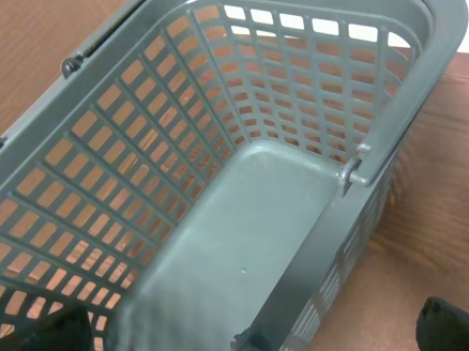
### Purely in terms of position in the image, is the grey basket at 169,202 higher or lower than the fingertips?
Higher

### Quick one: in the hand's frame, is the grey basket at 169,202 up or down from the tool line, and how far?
Down by 14.3 centimetres

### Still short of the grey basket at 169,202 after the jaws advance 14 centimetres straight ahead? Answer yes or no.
Yes

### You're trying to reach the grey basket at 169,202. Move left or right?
Left

